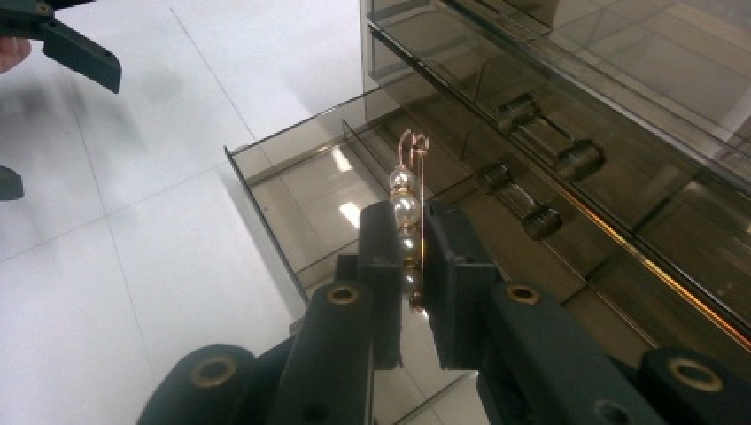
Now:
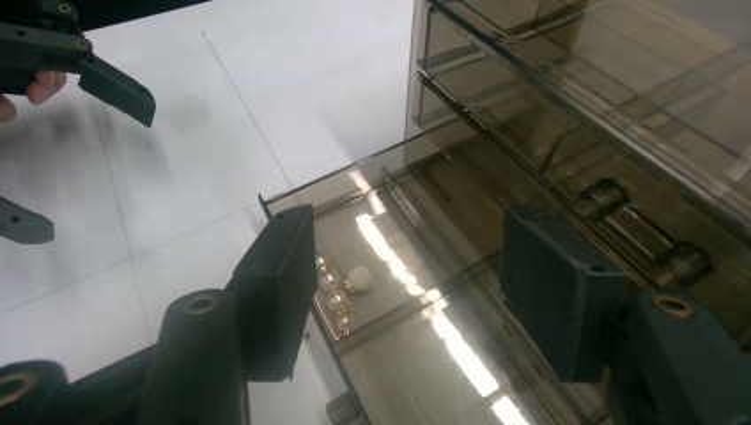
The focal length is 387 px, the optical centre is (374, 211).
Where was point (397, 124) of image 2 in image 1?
[358, 84]
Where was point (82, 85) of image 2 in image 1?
[46, 52]
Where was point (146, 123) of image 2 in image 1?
[113, 88]
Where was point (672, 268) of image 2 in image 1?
[570, 160]
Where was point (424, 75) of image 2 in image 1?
[374, 27]
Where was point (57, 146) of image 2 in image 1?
[30, 118]
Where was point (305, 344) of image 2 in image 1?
[273, 282]
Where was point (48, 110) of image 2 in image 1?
[17, 88]
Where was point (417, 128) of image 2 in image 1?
[373, 82]
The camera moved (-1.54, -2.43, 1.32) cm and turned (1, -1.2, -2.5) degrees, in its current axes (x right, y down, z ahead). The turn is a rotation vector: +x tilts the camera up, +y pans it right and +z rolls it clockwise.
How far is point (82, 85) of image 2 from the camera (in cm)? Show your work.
In image 1: (46, 52)
Lens distortion: small
Corrected for the turn = (46, 52) rotated by (-1, 1.2, 2.5) degrees = (69, 49)
Parallax in y = 49 - 85 = -36 px
Pixels from centre = 49 - 211 = -162 px
Depth = (focal length * move down - pixels from centre * move ahead) / parallax = (387 * (-2.43) - (-162) * 1.32) / (-36) = (-940.41 - (-213.84)) / (-36) = -726.57 / (-36) = 20.2 cm
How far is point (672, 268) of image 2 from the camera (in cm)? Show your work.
In image 1: (570, 160)
Lens distortion: small
Corrected for the turn = (570, 160) rotated by (-1, 1.2, 2.5) degrees = (582, 175)
Parallax in y = 175 - 268 = -93 px
Pixels from centre = 175 - 211 = -36 px
Depth = (focal length * move down - pixels from centre * move ahead) / parallax = (387 * (-2.43) - (-36) * 1.32) / (-93) = (-940.41 - (-47.52)) / (-93) = -892.89 / (-93) = 9.6 cm
